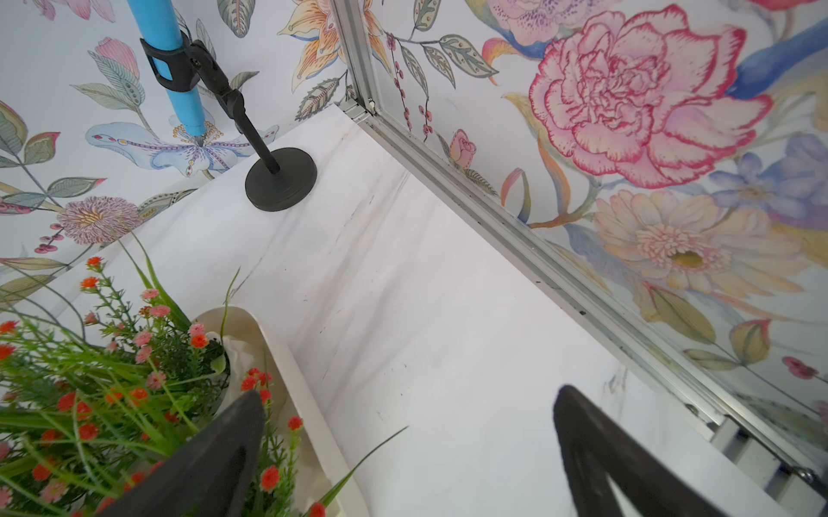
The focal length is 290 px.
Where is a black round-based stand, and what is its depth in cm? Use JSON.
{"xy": [277, 191], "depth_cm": 42.8}
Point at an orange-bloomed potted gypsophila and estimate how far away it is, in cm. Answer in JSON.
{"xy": [101, 410], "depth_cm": 16.7}
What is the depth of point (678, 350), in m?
0.315
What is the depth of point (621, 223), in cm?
28.5
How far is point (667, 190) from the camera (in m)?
0.234
